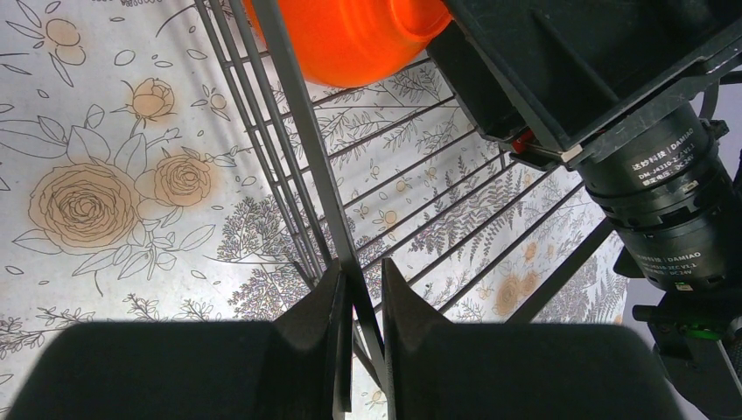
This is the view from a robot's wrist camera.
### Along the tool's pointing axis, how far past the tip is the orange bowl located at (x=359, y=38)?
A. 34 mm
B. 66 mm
B. 66 mm

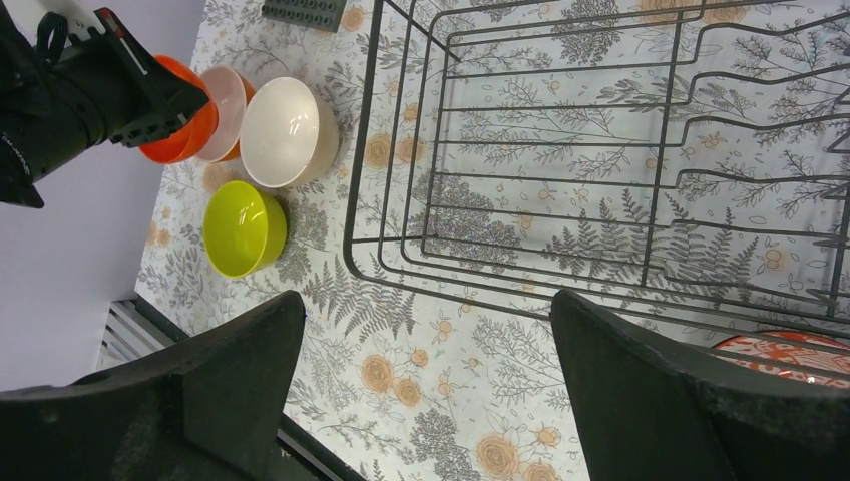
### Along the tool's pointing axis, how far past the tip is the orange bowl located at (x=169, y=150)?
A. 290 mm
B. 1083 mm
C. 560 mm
A. 290 mm

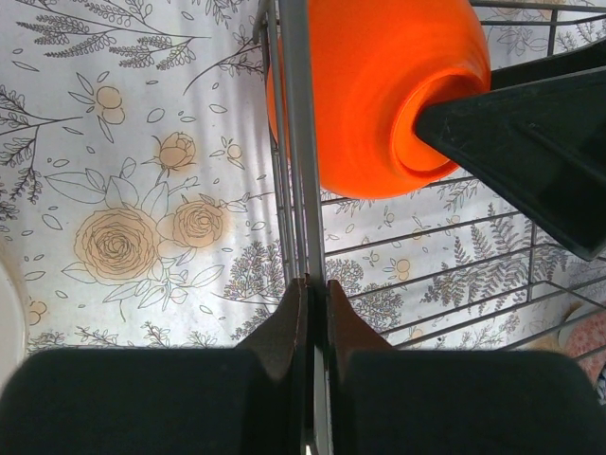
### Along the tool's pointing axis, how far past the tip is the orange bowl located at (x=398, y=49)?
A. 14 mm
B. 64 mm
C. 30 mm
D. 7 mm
B. 64 mm

